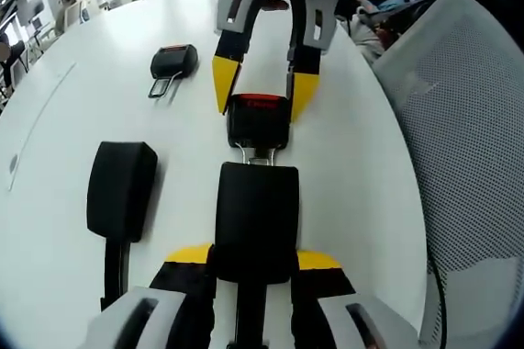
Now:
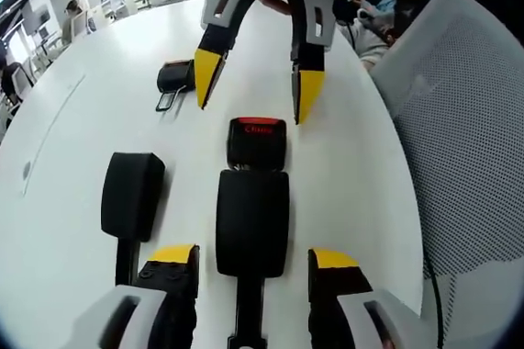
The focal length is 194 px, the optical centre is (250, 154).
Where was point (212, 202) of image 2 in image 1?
[210, 197]
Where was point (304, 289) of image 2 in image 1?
hidden
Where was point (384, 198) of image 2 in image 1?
[390, 194]
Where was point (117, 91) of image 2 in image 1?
[108, 79]
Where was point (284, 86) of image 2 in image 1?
[285, 76]
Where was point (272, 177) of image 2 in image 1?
[280, 172]
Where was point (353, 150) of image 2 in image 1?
[358, 143]
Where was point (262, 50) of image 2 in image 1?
[261, 40]
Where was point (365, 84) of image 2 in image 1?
[367, 79]
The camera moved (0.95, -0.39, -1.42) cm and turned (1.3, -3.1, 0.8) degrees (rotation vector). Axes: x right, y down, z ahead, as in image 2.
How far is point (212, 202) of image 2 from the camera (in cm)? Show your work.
Same point in image 1: (210, 197)
Lens distortion: small
With the camera's turn undone = (210, 197) rotated by (-1.3, 3.1, -0.8) degrees = (221, 202)
Shift in x = 221 − 212 = 9 px, too small to triangulate
Estimated depth ≈ 15.6 cm
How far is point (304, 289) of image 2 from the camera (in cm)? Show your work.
Same point in image 1: hidden, so can't triangulate
Estimated depth ≈ 11.9 cm
